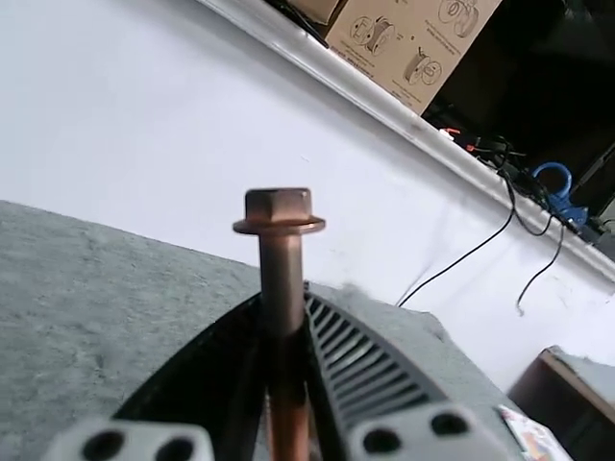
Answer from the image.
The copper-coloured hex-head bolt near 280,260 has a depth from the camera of 108 mm.
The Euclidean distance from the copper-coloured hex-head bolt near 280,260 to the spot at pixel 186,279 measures 354 mm.
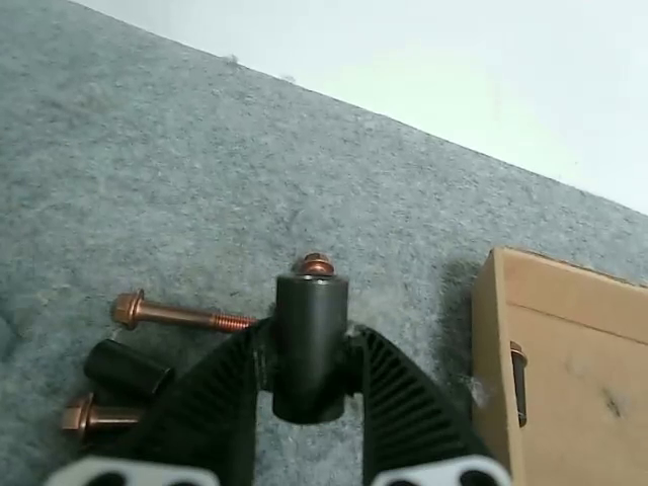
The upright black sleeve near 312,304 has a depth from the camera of 123 mm.
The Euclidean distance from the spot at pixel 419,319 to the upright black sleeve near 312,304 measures 156 mm.
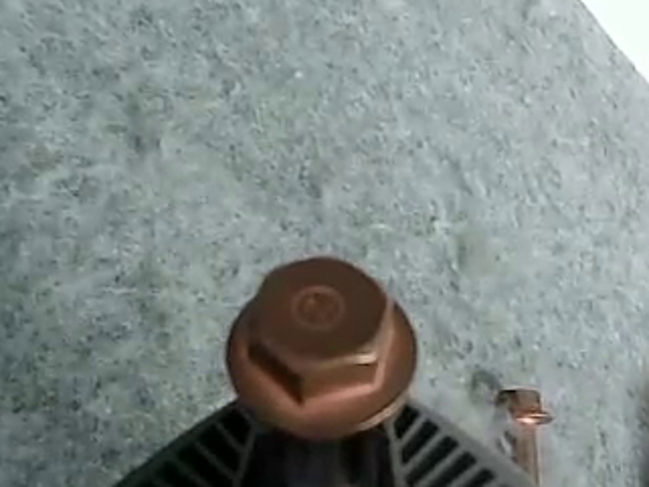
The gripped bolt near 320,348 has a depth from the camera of 105 mm.
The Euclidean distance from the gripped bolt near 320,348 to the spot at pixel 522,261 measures 229 mm.
